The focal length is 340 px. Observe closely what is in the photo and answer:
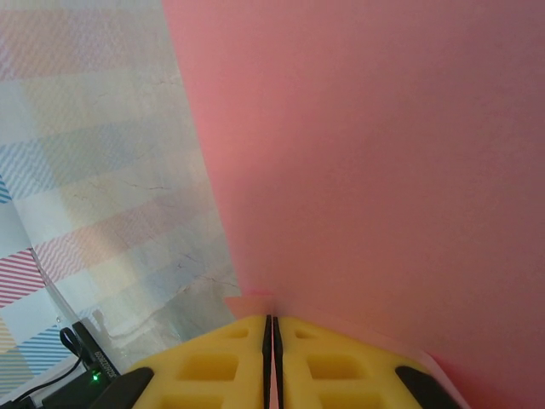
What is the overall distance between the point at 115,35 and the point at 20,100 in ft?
0.546

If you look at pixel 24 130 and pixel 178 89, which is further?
pixel 24 130

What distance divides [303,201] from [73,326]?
0.455 m

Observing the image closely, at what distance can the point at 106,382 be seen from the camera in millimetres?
366

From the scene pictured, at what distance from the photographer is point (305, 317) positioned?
8.4 cm

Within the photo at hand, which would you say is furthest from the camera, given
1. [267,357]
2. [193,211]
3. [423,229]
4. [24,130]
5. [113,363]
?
[113,363]

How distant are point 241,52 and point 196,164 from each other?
0.036 m

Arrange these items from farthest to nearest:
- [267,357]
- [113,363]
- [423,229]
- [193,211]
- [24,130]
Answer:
[113,363]
[24,130]
[193,211]
[267,357]
[423,229]

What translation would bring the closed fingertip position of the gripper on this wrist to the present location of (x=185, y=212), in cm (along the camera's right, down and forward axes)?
(-2.9, -3.3, 1.7)

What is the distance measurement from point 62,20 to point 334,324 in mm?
139

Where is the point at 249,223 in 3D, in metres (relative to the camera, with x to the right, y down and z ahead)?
(-0.005, 0.005, 0.084)

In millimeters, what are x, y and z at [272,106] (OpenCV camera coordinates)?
(1, -19, 66)

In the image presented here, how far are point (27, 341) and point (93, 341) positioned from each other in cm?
30.0

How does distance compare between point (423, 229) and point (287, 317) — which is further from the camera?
point (287, 317)

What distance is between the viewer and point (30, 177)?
29.9 cm

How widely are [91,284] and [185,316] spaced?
17.2 centimetres

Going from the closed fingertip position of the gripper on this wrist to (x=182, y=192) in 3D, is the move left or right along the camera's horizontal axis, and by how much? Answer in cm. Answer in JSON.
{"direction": "left", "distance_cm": 2.9}

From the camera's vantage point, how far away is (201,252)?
0.368 ft

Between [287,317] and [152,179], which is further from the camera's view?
[152,179]

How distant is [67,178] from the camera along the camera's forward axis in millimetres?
203

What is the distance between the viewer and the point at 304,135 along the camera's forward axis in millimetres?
63

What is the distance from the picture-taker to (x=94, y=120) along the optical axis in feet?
0.447

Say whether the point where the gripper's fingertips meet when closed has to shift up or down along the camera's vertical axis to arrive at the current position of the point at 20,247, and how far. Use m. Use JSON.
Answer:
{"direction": "down", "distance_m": 0.033}

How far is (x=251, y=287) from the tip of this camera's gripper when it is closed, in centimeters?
1.4

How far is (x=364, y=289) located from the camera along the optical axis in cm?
6.7

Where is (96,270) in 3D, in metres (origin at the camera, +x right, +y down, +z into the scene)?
(-0.125, 0.047, 0.242)

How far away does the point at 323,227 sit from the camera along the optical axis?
0.224ft
